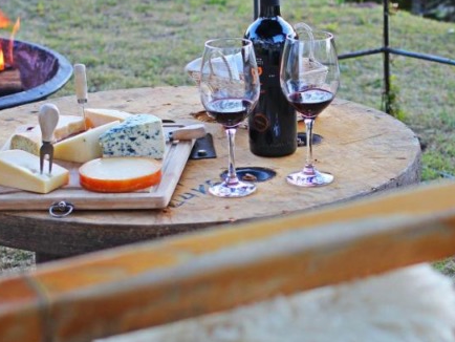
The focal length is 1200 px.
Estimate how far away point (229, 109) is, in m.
1.792
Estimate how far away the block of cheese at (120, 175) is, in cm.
177.2
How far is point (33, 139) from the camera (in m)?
1.966
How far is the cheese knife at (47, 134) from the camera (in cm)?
184.4
